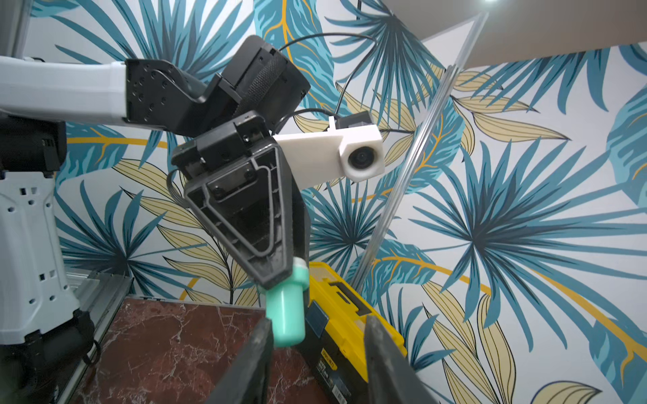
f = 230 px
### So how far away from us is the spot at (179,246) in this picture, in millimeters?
646 millimeters.

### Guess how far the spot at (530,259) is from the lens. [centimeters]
50.7 centimeters.

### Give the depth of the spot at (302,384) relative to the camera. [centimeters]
55.2 centimeters.

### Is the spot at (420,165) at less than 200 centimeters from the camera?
Yes.

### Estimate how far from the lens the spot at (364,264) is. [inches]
35.5 inches.

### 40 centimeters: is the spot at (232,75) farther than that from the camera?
No.

